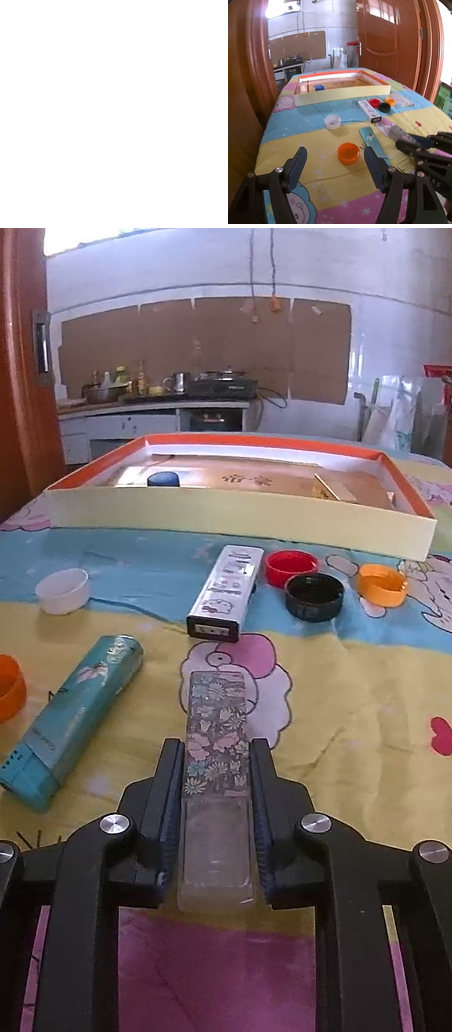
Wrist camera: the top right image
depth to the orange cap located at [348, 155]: 13.7 centimeters
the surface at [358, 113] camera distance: 23.0 centimeters
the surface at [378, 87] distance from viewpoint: 30.2 centimeters
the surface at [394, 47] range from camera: 64.9 centimeters
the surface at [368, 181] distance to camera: 10.6 centimeters
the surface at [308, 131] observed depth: 18.3 centimeters
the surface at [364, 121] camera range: 20.8 centimeters
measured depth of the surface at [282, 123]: 20.4 centimeters
